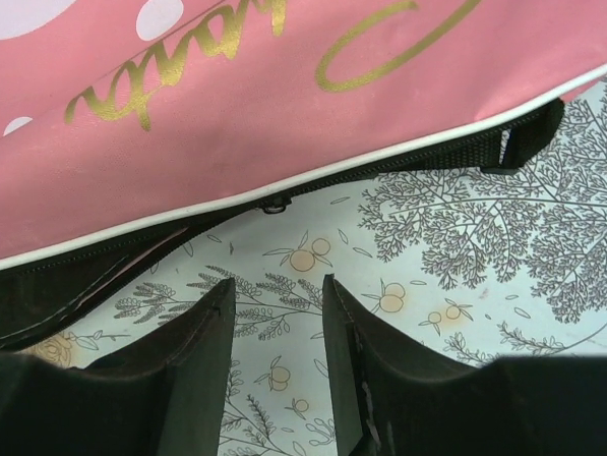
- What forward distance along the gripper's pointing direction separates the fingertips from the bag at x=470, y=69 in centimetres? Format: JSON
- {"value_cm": 3.3}
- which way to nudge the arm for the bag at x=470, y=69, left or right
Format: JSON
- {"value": "right"}
